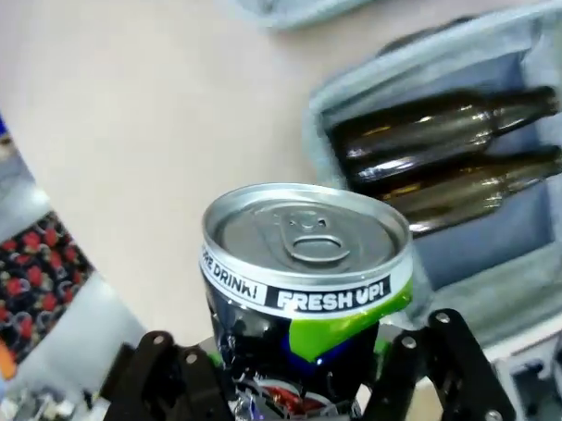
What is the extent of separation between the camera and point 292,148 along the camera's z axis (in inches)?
11.37

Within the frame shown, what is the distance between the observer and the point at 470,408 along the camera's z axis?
0.217ft

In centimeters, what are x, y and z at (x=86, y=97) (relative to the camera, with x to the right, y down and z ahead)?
(-20.1, -11.7, 29.3)

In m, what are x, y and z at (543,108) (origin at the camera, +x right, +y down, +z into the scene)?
(0.204, -0.081, 0.196)

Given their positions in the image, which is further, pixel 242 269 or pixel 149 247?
pixel 149 247

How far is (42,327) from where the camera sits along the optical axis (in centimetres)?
74.3

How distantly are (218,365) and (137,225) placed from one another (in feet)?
0.945

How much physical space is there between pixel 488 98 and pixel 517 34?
73mm

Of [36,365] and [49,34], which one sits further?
[36,365]

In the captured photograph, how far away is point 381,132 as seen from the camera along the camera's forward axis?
223mm

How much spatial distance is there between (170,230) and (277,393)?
28.3 centimetres

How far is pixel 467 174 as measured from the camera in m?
0.229

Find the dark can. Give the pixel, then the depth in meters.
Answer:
(305, 296), 0.083 meters

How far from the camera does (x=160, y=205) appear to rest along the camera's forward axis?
0.338 metres

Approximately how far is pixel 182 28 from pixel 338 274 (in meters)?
0.262

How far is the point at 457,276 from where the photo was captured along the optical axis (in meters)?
0.316

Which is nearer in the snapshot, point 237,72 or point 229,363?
point 229,363

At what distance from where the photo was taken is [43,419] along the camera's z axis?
90.34 inches
